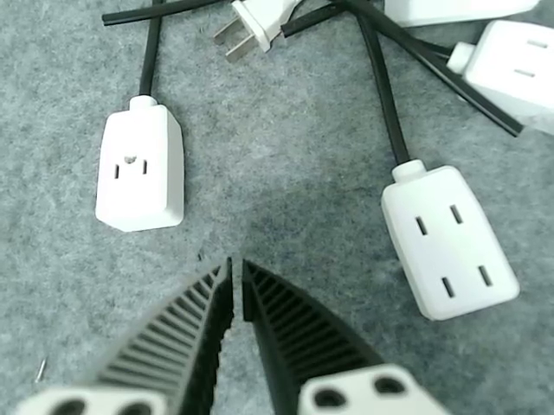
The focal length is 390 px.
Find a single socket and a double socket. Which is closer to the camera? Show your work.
Single socket: at (139, 169), depth ≈ 15.3 cm
Double socket: at (446, 238), depth ≈ 13.0 cm
Depths: 13.0 < 15.3
Closer: double socket
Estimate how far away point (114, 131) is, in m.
0.161
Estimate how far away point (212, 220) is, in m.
0.167
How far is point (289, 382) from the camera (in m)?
0.080
